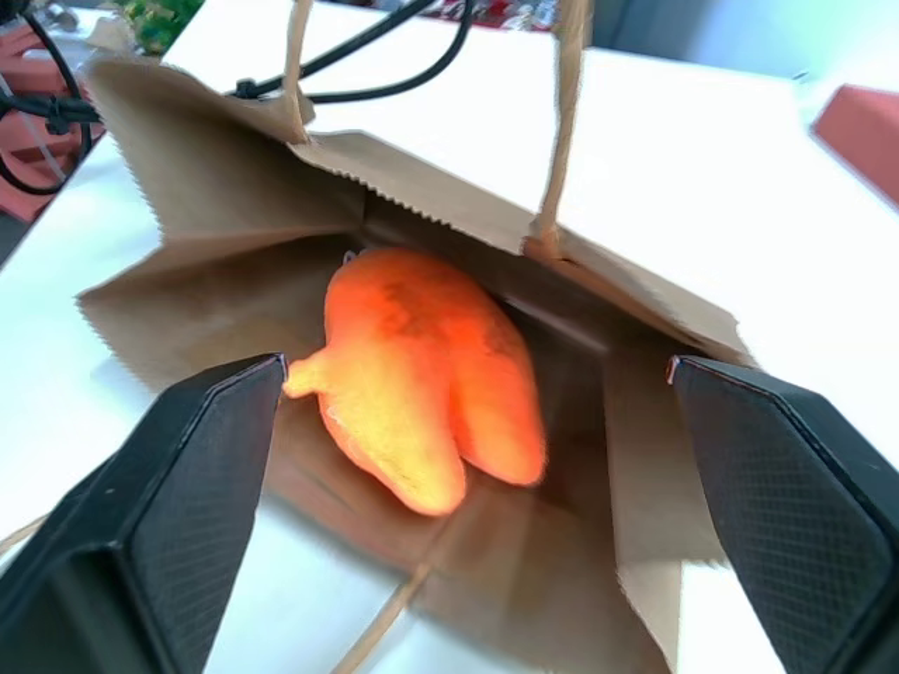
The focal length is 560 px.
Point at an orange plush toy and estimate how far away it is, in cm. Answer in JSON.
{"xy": [419, 378], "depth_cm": 18.8}
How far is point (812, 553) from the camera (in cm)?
6.3
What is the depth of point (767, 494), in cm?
7.2
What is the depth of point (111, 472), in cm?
6.0
